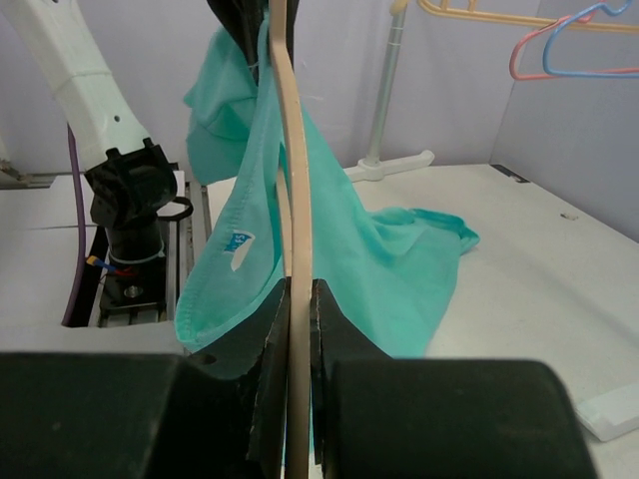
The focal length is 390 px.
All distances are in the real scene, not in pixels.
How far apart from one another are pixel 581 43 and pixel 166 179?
0.796 meters

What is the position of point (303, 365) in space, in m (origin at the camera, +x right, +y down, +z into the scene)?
(-0.005, 0.033, 0.108)

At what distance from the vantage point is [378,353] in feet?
0.275

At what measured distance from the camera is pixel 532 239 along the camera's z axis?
2.121ft

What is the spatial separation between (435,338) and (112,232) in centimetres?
39.3

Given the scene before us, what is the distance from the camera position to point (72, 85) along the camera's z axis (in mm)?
385

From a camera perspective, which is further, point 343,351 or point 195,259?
point 195,259

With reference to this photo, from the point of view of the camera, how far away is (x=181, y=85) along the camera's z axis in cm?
70.5

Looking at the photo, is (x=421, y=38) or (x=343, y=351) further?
(x=421, y=38)

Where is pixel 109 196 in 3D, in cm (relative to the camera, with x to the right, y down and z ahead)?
(-22.5, -5.3, 41.5)

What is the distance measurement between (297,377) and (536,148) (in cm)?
92.8

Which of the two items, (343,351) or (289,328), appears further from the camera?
(289,328)

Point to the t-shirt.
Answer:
(369, 249)

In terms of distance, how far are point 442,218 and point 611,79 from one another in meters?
0.424

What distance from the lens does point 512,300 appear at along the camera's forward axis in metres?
0.505

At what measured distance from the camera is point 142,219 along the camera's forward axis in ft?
1.502

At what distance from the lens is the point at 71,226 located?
576 mm

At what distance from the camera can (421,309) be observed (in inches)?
18.19
